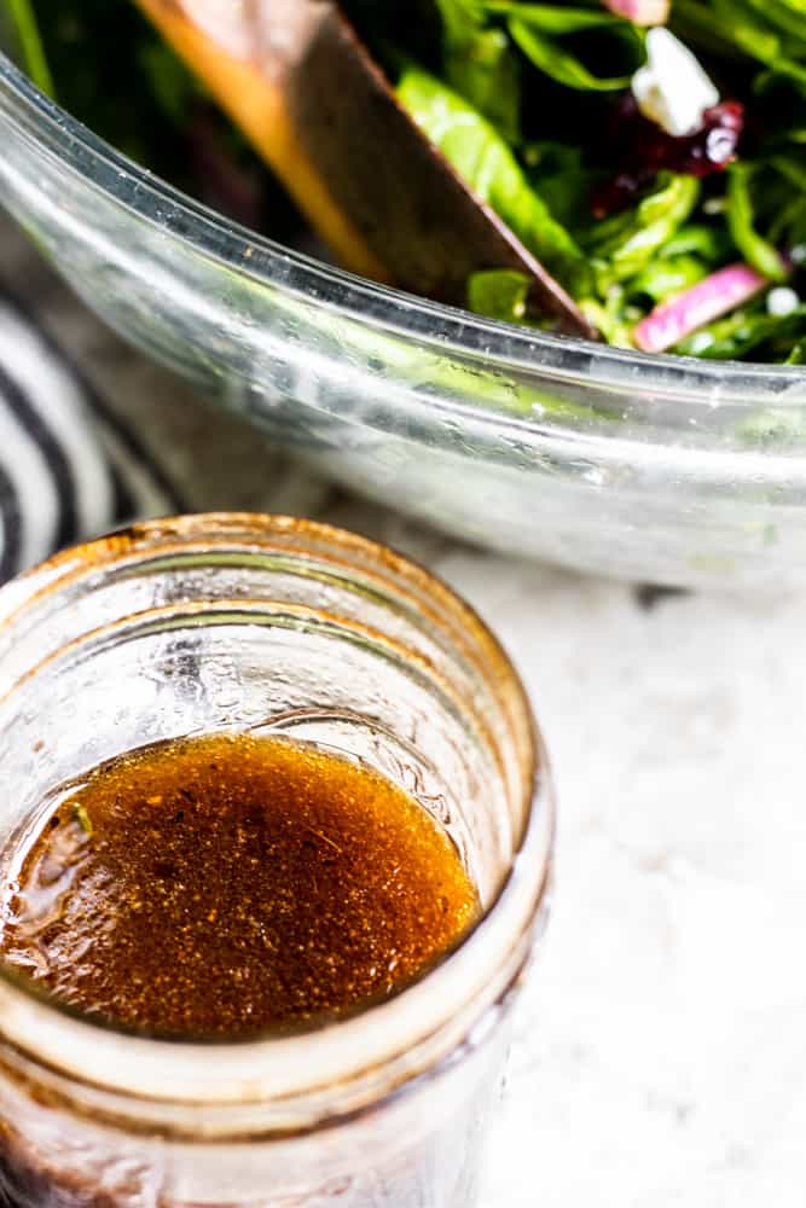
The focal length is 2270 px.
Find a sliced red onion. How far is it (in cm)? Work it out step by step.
Location: (697, 307)
Opposite edges: (635, 343), (759, 273)
Apparent size = sqrt((759 - 635)^2 + (343 - 273)^2) = 142 px
Physical size ≈ 2.1 cm
Depth = focal length * physical size / apparent size = 2270 * 2.1 / 142 = 33.6 cm
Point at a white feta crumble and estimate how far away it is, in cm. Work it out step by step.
Location: (672, 85)
Opposite edges: (654, 29), (688, 133)
Apparent size = sqrt((688 - 654)^2 + (133 - 29)^2) = 109 px
Physical size ≈ 1.6 cm
Depth = focal length * physical size / apparent size = 2270 * 1.6 / 109 = 33.3 cm
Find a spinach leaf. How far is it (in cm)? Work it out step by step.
Location: (492, 173)
Opposite edges: (405, 71), (584, 289)
Apparent size = sqrt((584 - 405)^2 + (289 - 71)^2) = 282 px
Physical size ≈ 4.2 cm
Depth = focal length * physical size / apparent size = 2270 * 4.2 / 282 = 33.8 cm
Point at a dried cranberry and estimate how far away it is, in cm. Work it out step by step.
Location: (664, 150)
Opposite edges: (592, 197), (743, 122)
Apparent size = sqrt((743 - 592)^2 + (197 - 122)^2) = 169 px
Physical size ≈ 2.5 cm
Depth = focal length * physical size / apparent size = 2270 * 2.5 / 169 = 33.6 cm
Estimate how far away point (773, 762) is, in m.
0.350
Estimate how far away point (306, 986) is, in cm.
26.5
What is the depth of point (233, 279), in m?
0.289
